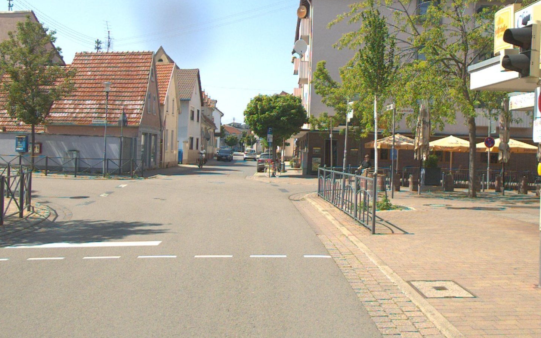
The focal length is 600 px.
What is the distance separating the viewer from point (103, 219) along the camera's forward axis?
45.4ft

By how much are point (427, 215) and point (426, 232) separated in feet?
9.39

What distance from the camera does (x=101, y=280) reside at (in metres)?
6.94

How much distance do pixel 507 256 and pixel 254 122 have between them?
101 ft

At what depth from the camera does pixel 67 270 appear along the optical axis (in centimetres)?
740

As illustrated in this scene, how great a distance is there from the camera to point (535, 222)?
11.9 m

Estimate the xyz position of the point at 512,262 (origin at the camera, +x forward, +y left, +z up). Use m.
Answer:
(7.75, -3.11, -1.15)

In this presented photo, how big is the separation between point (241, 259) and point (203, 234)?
271 centimetres

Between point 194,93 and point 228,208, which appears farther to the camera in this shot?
point 194,93

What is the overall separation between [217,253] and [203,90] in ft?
202

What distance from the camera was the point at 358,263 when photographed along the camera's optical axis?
7.93m

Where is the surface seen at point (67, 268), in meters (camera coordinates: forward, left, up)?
(7.59, 2.51, -1.18)

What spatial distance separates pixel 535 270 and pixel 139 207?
38.4 feet

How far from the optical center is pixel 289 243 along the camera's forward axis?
9.57 m

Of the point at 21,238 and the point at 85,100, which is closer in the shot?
the point at 21,238

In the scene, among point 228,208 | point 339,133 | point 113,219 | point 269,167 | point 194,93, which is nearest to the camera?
point 113,219

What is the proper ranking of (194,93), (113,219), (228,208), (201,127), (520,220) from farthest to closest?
(201,127)
(194,93)
(228,208)
(113,219)
(520,220)

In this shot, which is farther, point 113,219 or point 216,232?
point 113,219

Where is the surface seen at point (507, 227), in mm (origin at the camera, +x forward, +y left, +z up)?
(11216, -4429, -1038)

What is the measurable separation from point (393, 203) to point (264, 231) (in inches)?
251

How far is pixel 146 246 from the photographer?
9.31m

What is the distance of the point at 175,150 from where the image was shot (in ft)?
166

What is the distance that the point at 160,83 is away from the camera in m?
46.3
